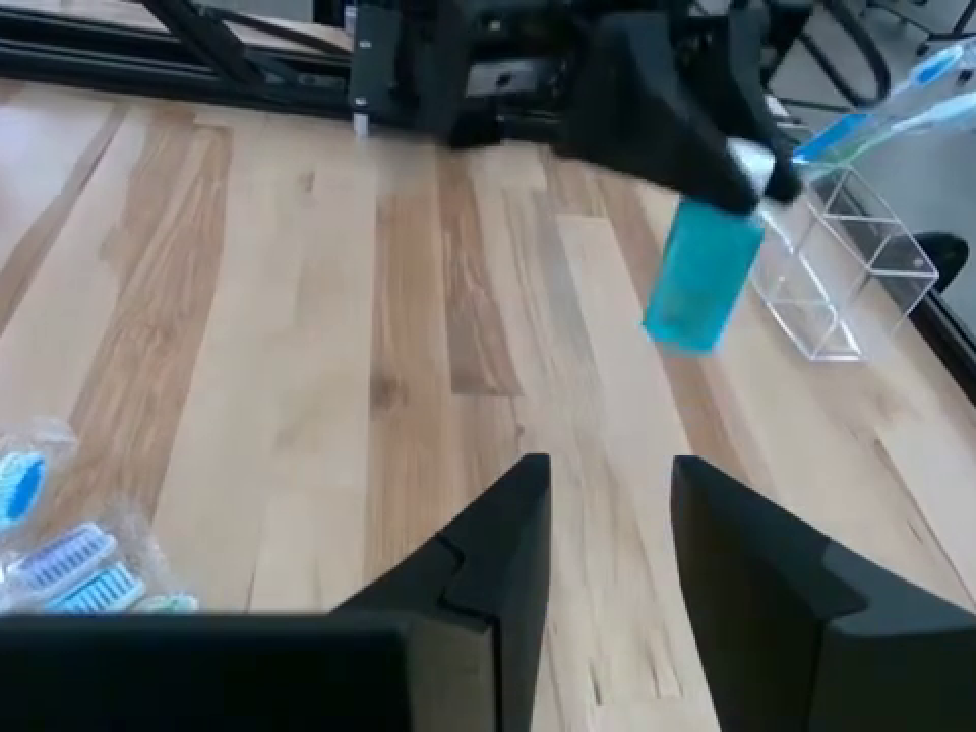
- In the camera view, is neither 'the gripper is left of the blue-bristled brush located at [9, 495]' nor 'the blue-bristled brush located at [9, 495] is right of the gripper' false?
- no
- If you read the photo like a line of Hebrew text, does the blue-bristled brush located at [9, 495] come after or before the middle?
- after
